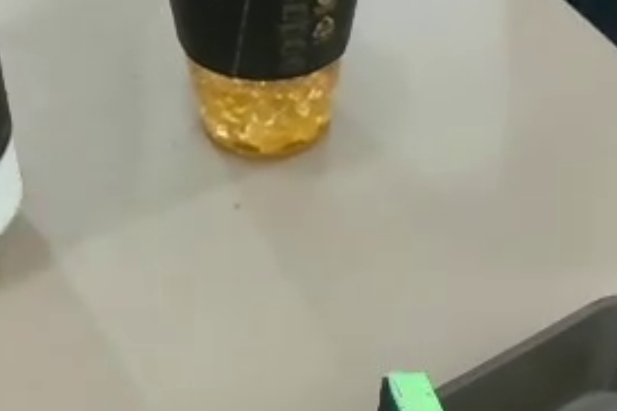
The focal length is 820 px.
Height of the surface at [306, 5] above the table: 8.2 centimeters.
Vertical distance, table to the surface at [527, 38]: 0.0 centimeters.
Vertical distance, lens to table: 24.5 centimeters.
